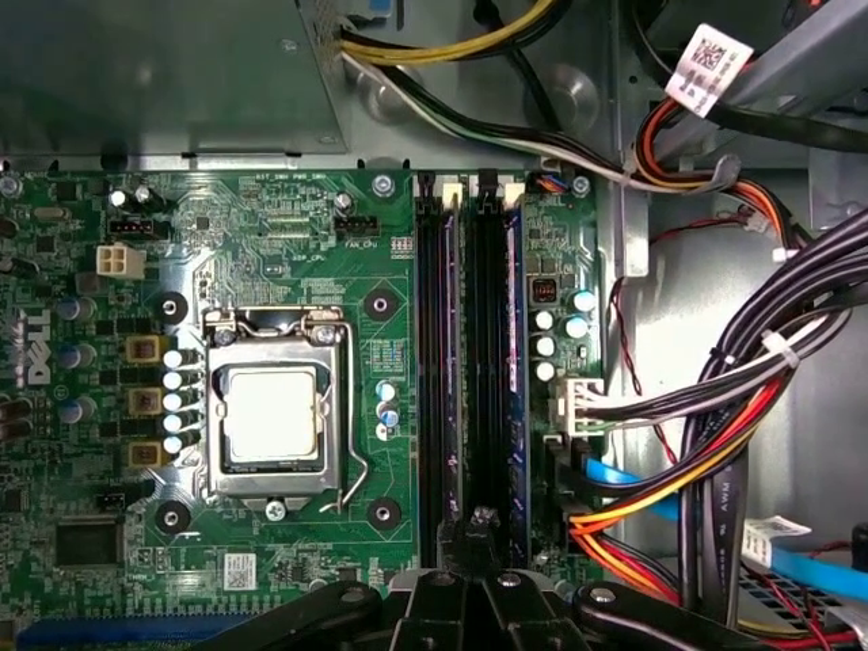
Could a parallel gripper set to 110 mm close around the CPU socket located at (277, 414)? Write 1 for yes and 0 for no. 1
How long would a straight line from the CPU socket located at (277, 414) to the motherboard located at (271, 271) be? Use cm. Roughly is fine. Best guess: 5 cm.
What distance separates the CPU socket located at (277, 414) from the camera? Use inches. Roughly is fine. Close to 7 in.
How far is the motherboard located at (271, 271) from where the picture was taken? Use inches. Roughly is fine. It's about 8 in away.
